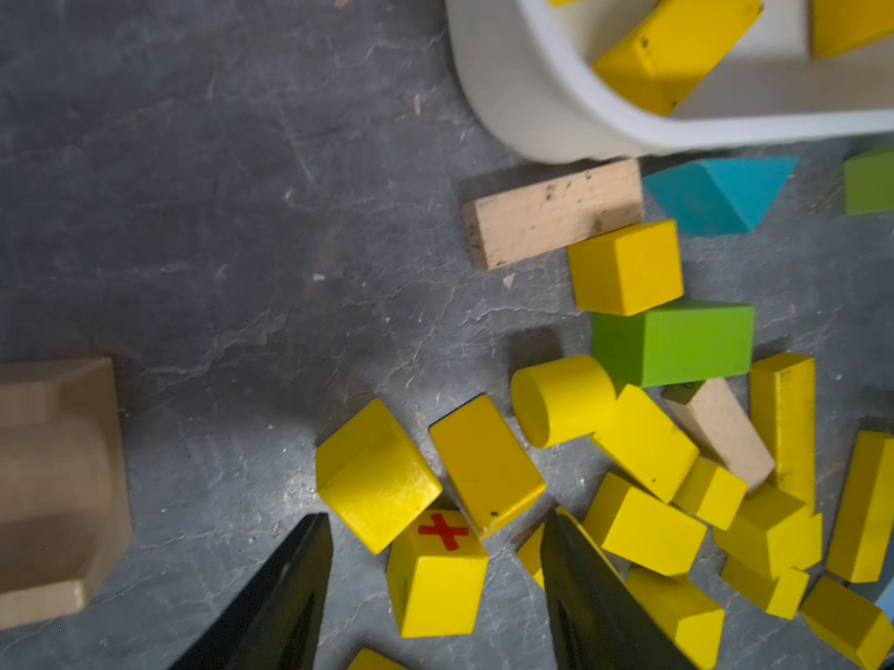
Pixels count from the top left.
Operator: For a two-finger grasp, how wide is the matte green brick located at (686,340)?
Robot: 3.1 centimeters
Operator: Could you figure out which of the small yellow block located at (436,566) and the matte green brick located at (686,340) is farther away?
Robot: The matte green brick
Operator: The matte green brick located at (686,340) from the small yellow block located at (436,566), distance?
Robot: 12.5 centimeters
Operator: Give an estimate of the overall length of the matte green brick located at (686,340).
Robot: 6.6 centimeters
